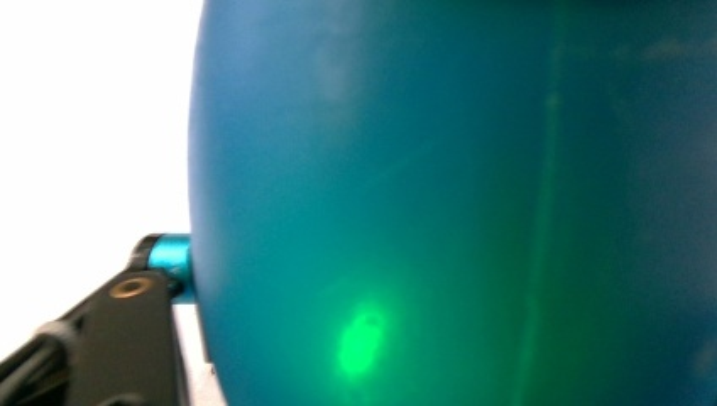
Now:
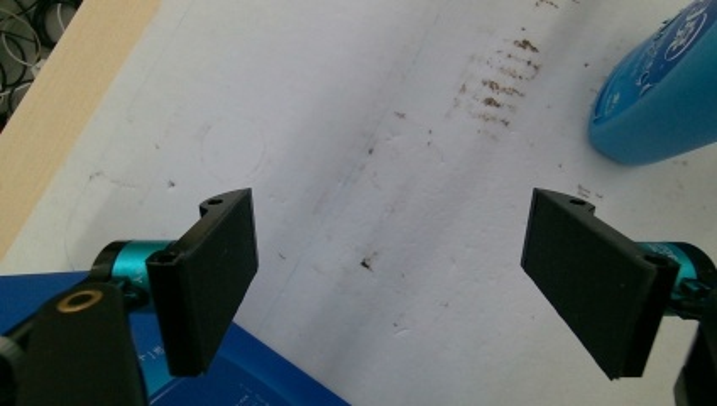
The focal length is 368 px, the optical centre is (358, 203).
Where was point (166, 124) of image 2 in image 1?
out of view
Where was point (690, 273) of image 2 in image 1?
on the gripper
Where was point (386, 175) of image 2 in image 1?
out of view
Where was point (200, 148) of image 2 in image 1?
out of view
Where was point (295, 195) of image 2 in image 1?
out of view
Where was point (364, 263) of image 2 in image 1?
out of view
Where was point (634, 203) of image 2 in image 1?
out of view
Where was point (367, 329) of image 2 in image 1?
out of view
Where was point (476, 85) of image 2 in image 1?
out of view
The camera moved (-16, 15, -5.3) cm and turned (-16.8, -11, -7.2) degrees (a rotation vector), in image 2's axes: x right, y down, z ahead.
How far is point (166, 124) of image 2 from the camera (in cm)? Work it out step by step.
Same point in image 1: out of view, so can't triangulate
Depth by eye ≈ 28.0 cm
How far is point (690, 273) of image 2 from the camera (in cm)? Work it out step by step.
Same point in image 1: it moves with the camera, so can't triangulate
Depth by eye ≈ 7.0 cm
